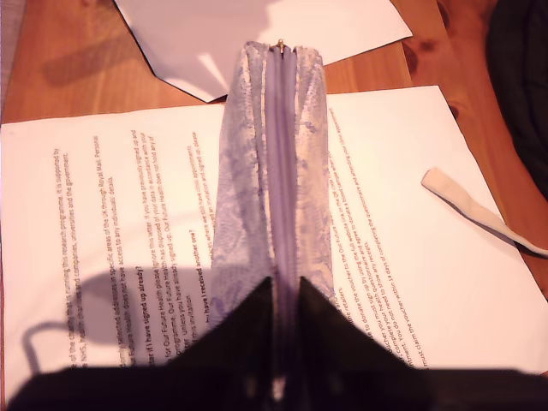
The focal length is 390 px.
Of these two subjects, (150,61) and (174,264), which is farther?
(150,61)

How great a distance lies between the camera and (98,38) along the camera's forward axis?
0.838 feet

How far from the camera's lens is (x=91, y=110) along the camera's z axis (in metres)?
0.23

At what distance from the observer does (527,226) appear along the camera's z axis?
27.5 centimetres

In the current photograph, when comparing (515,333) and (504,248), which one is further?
(504,248)

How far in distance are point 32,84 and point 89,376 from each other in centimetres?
23.5

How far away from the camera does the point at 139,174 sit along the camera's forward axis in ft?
0.74

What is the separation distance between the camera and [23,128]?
22.0 centimetres

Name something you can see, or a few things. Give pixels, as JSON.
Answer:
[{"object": "zip bag", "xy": [235, 171]}]

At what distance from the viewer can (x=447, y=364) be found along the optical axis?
222 millimetres

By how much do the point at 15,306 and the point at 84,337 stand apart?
0.118ft

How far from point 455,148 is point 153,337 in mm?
241

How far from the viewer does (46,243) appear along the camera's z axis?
0.20 m

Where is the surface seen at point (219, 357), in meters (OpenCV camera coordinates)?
(-0.013, 0.031, 0.081)

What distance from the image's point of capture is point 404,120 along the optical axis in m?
0.29

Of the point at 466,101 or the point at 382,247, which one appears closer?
the point at 382,247

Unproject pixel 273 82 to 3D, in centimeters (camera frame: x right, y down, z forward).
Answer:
(-0.2, -5.0, 15.5)
